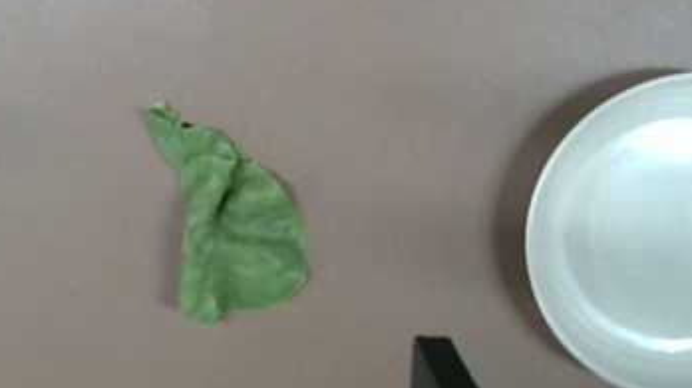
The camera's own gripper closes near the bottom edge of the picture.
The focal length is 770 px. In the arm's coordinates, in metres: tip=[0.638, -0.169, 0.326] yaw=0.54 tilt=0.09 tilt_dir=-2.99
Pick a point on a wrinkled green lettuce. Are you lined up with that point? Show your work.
Wrinkled green lettuce: at (243, 261)
Where the gripper would land: (262, 151)
Offset right in the picture ≈ -0.012 m
Offset up in the picture ≈ -0.069 m
Picture right, in the arm's axes = (cos(yaw), sin(yaw)) = (cos(0.54), sin(0.54)) = (0.858, 0.514)
Picture up, in the arm's axes = (-sin(yaw), cos(yaw)) = (-0.514, 0.858)
Move = offset right * picture right + offset up * picture up = -0.012 * (0.858, 0.514) + (-0.069) * (-0.514, 0.858) = (0.025, -0.065) m
Goal = tip + move = (0.638, -0.169) + (0.025, -0.065) = (0.663, -0.234) m
Length of the move = sqrt(0.025^2 + (-0.065)^2) = 0.070 m
Lined up (within 0.02 m)? 0.070 >= 0.02, so no
